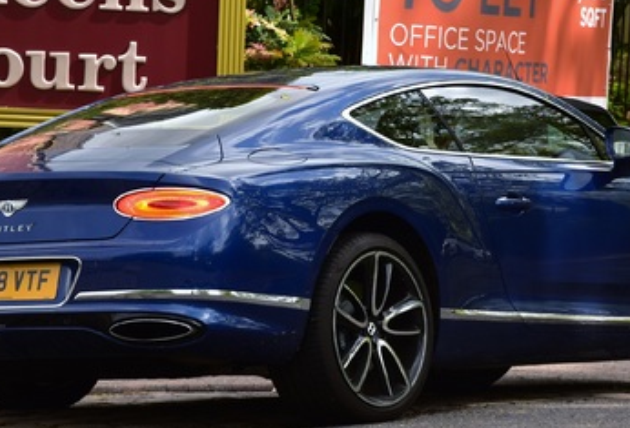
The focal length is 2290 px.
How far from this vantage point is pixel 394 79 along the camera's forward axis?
31.1 ft

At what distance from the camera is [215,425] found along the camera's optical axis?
29.7 feet

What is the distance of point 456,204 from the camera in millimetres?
9160

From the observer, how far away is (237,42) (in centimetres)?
1474

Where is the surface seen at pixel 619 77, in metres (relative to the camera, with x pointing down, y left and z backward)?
(-1.10, -2.47, -18.46)

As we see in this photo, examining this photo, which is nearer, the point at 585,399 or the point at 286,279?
the point at 286,279

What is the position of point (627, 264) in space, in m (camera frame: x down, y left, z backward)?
(0.22, -1.36, -9.98)

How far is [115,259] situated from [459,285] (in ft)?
5.44

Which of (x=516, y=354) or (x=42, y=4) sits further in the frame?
(x=42, y=4)

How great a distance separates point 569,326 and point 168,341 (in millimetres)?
2228

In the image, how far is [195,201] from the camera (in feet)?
26.9

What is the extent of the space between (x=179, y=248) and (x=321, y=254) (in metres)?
0.60

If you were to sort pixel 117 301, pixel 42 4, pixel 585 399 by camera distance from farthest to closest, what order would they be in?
pixel 42 4
pixel 585 399
pixel 117 301

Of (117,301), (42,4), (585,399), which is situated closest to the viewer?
(117,301)

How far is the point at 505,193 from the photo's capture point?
9434 millimetres

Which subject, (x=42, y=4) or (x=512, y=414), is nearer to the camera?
(x=512, y=414)

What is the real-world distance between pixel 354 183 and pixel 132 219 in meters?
0.94

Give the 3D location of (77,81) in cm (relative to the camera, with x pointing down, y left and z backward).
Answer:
(-85, 151, -1464)

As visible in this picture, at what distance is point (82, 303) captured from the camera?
8148 millimetres

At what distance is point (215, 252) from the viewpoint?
8171 mm

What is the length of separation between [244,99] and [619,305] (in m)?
1.99

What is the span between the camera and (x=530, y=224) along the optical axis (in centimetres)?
954

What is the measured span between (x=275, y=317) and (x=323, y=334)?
0.24 m
